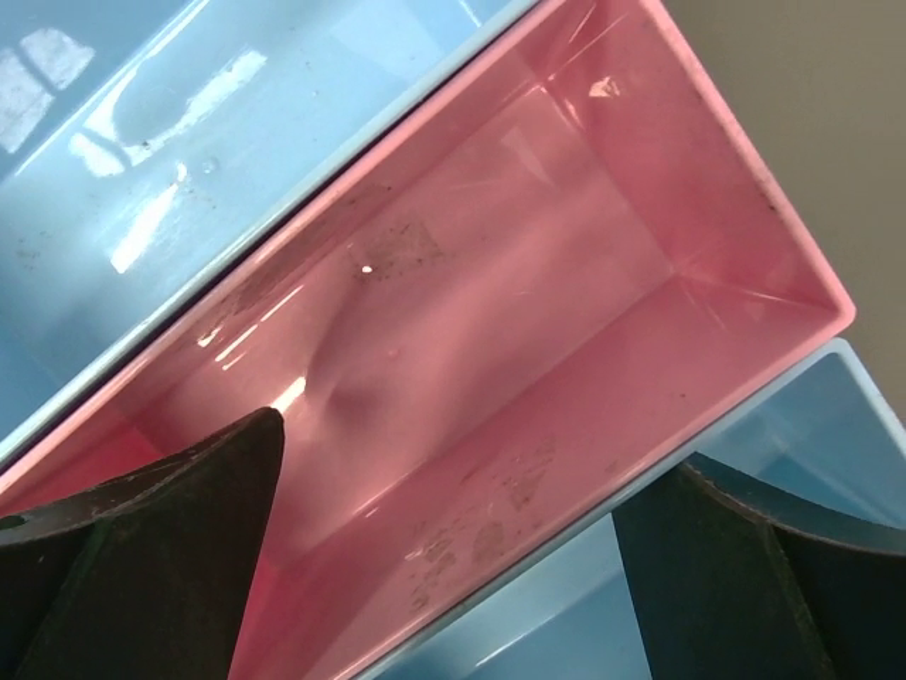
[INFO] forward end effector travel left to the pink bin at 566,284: 0.037 metres
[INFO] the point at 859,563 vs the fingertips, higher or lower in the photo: lower
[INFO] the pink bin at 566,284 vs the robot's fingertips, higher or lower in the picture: higher
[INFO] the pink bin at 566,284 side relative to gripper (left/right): right
